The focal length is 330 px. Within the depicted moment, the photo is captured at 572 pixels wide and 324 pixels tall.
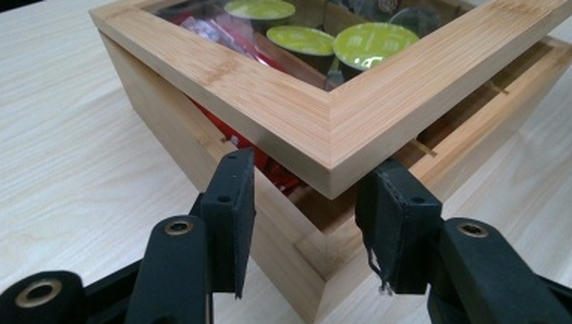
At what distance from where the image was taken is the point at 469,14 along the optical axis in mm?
146

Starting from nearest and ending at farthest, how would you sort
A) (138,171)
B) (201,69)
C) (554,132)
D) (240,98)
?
(240,98), (201,69), (138,171), (554,132)

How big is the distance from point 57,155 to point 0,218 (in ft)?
0.186

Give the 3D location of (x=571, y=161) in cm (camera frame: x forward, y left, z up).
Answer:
(24.5, -21.3, 0.1)

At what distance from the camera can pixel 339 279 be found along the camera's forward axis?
12.8 cm

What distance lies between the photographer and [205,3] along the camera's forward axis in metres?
0.247

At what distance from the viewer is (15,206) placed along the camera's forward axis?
0.718 ft

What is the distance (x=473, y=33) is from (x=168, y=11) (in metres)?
0.198

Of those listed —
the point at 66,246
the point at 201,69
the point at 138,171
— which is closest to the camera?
the point at 201,69

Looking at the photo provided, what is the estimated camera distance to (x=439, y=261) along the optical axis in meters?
0.069

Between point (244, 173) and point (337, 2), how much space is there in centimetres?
24.0

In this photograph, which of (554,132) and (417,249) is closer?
(417,249)

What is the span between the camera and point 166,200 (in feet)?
0.730

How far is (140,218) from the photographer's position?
0.700 feet

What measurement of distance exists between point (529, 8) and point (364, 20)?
0.339 ft

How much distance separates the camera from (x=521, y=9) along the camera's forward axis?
0.144m

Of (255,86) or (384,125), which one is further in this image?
(255,86)

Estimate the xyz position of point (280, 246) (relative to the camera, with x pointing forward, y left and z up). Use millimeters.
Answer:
(137, 2, -36)

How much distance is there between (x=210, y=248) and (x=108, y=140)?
227 mm

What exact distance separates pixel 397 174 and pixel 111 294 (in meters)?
0.071

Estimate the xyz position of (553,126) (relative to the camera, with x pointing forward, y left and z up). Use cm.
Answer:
(26.8, -21.9, 2.9)

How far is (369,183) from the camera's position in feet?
0.292

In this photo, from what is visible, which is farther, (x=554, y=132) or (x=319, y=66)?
(x=554, y=132)
